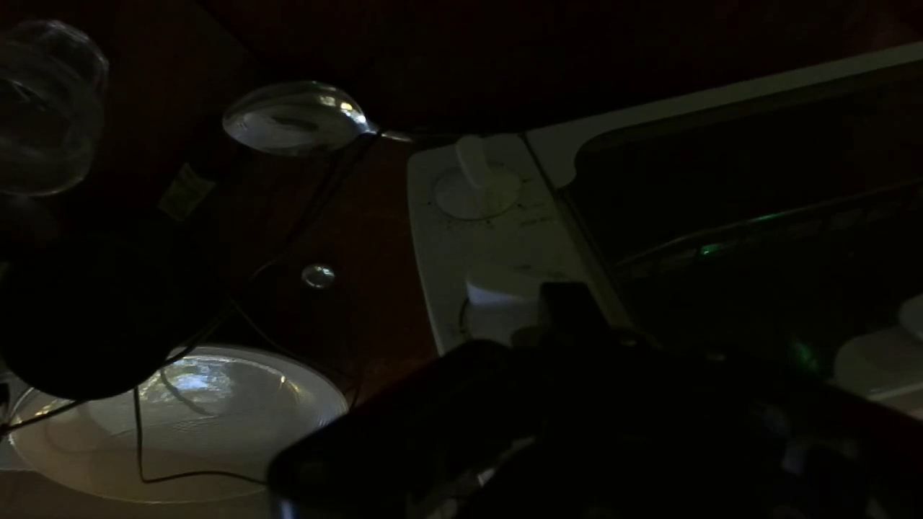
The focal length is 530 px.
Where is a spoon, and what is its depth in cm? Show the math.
Position in the image: (291, 119)
Edges: (222, 123), (364, 115)
Apparent size = sqrt((364 - 222)^2 + (123 - 115)^2) = 142 px
Actual size ≈ 6.4 cm
Depth = focal length * actual size / apparent size = 530 * 6.4 / 142 = 23.9 cm
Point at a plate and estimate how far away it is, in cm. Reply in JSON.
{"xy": [216, 462], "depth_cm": 43.9}
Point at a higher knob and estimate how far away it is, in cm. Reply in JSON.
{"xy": [493, 318], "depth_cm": 19.1}
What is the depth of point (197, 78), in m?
0.25
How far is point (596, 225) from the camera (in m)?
0.24
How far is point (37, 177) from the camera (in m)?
0.21
